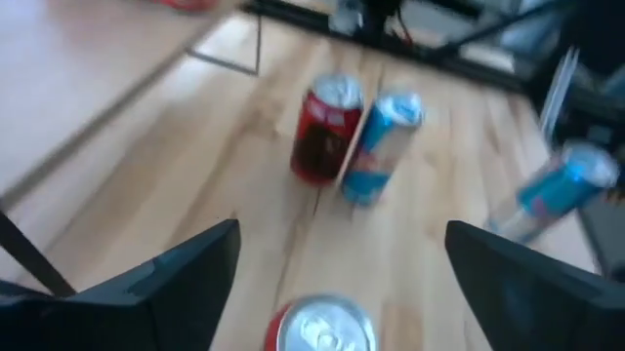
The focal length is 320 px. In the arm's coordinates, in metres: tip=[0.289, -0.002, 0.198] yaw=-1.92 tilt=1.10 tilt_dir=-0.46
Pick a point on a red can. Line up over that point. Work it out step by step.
Red can: at (319, 330)
Going straight down, the gripper lands at: (301, 317)
Gap right in the image ≈ 0.010 m
Gap up in the image ≈ -0.006 m
Image right, in the arm's axes = (cos(yaw), sin(yaw)) = (cos(-1.92), sin(-1.92)) = (-0.342, -0.940)
Image up, in the arm's axes = (-sin(yaw), cos(yaw)) = (0.940, -0.342)
Move = gap right × image right + gap up × image up = 0.010 × (-0.342, -0.940) + (-0.006) × (0.940, -0.342) = (-0.009, -0.007) m
Goal = tip + move = (0.289, -0.002) + (-0.009, -0.007) = (0.280, -0.009) m
Distance to move = √((-0.009)² + (-0.007)²) = 0.011 m
Lined up to begin with (within 0.02 m)? 0.011 < 0.02, so yes
